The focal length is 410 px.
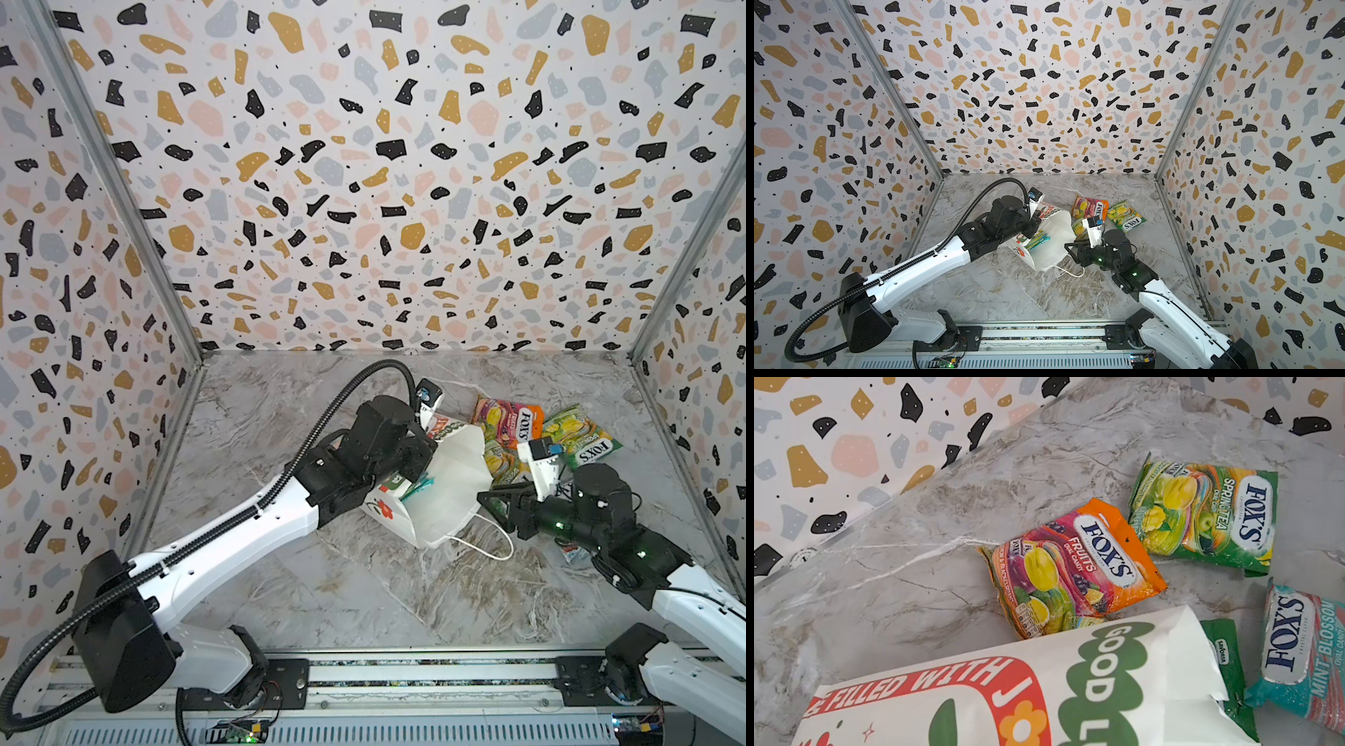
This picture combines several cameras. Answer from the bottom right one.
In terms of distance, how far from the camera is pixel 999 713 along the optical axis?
0.423 ft

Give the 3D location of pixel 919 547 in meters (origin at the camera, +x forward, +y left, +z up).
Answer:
(0.497, 0.161, 0.014)

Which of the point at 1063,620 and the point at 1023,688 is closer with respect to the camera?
the point at 1023,688

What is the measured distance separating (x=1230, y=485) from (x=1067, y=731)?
1.440 feet

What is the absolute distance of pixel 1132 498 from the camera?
0.499 m

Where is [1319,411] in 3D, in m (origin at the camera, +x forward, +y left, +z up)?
(0.636, -0.354, 0.178)

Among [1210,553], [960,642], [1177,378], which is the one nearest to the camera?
[960,642]

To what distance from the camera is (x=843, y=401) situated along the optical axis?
479 mm

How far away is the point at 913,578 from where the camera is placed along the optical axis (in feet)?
1.528

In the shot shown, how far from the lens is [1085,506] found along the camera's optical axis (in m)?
0.490

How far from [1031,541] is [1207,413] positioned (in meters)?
0.344

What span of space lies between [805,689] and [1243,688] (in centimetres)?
41.8

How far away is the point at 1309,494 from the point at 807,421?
57.6 cm

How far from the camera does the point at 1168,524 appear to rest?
46.2 cm

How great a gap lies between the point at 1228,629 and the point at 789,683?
0.438 metres

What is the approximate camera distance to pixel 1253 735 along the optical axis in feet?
1.149

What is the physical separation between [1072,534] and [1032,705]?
0.338 metres

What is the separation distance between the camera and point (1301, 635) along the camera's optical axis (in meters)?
0.374

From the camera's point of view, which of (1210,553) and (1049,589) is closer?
(1049,589)

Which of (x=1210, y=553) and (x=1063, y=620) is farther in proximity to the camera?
(x=1210, y=553)

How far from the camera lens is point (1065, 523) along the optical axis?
0.468 meters

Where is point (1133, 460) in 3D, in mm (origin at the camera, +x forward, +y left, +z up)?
(580, -105, 116)

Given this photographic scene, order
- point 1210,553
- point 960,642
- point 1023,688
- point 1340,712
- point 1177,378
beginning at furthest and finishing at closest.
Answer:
point 1177,378, point 1210,553, point 960,642, point 1340,712, point 1023,688
